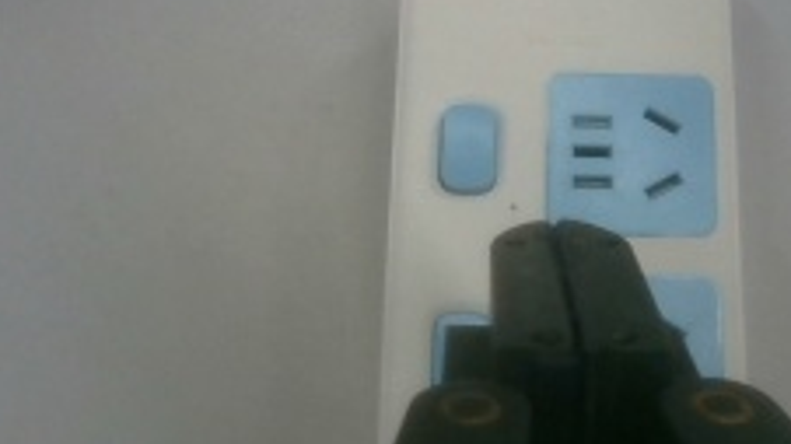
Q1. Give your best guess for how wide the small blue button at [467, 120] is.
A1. about 0.012 m

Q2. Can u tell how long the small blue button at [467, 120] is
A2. about 0.018 m

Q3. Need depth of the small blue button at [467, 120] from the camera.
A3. about 0.156 m

